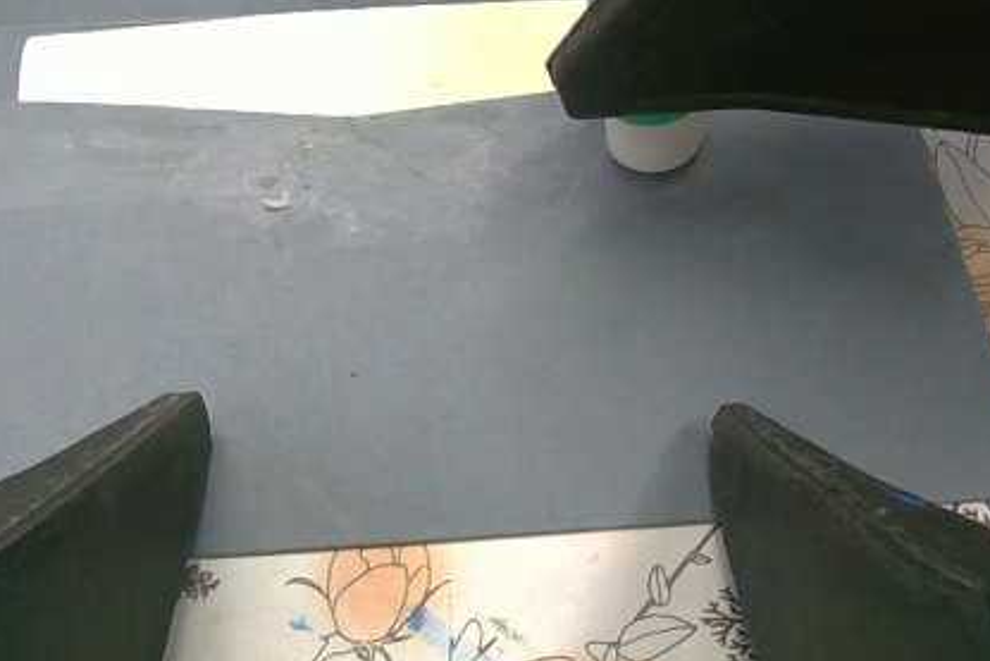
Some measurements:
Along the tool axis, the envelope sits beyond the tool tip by 20 millimeters.
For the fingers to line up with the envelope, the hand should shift 2 millimeters to the left.
